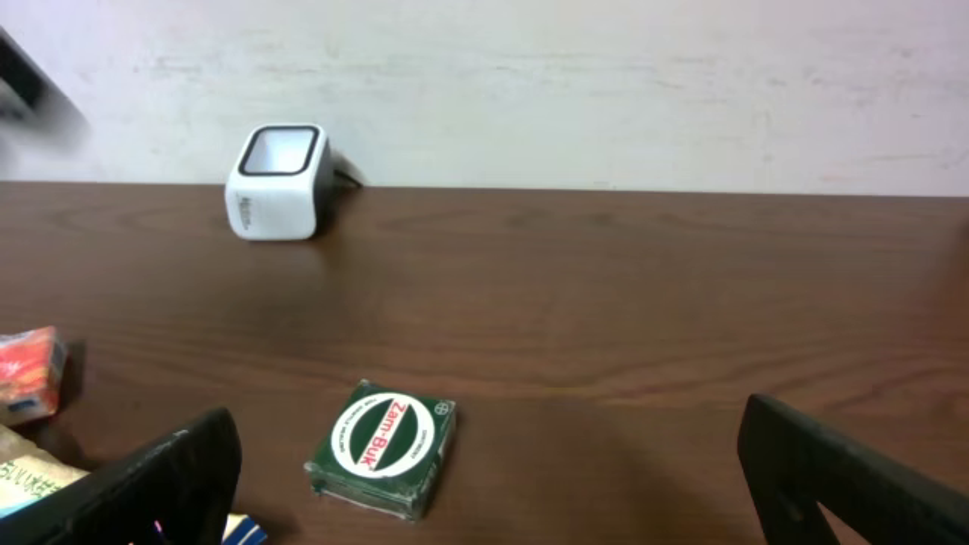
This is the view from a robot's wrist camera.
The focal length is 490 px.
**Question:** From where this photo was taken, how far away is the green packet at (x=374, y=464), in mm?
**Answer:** 251 mm.

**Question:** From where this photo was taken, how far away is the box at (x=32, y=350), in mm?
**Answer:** 322 mm.

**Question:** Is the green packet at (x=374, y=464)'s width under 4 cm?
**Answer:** Nope.

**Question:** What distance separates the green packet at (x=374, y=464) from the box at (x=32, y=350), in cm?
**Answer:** 25.7 cm.

